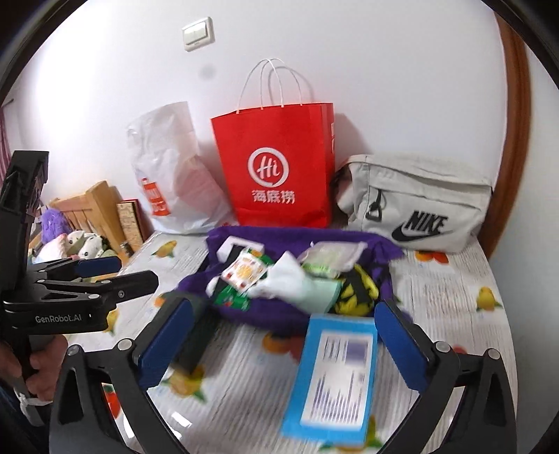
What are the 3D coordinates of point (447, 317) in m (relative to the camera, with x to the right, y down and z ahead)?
(0.278, 0.136, 0.268)

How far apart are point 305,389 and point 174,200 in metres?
0.433

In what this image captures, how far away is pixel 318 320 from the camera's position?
252 mm

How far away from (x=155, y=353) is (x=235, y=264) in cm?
31.0

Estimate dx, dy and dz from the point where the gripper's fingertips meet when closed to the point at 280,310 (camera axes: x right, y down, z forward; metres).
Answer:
(-0.007, 0.077, 0.193)

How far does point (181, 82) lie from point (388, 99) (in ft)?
1.743

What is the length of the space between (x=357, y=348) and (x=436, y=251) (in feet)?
1.045

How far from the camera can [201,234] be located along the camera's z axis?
526 millimetres

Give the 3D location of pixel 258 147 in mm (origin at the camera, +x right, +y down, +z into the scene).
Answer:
(-49, -173, 388)

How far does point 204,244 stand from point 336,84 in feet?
1.580

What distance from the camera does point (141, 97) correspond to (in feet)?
1.550

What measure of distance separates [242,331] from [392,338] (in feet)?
0.889

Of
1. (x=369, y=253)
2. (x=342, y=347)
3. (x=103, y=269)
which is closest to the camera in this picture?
(x=103, y=269)

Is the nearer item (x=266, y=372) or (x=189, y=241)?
(x=266, y=372)

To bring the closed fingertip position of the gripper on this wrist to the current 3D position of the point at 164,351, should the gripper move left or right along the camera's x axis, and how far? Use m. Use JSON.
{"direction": "left", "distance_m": 0.053}

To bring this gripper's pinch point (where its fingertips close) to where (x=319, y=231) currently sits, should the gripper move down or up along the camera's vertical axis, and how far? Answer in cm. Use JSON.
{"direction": "up", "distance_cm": 4.9}

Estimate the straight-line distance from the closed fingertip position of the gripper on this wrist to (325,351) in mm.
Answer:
138

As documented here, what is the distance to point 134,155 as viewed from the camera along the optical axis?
380mm

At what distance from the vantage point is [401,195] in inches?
13.87

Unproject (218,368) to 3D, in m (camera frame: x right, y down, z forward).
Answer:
(-0.095, 0.193, 0.263)

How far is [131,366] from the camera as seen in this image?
0.054m

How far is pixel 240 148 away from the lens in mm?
402

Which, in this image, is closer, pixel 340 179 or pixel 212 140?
pixel 340 179

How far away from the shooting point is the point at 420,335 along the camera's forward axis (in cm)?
7.2

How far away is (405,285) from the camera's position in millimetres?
341

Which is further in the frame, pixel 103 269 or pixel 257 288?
pixel 257 288

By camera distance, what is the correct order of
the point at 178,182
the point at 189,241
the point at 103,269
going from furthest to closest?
1. the point at 189,241
2. the point at 178,182
3. the point at 103,269
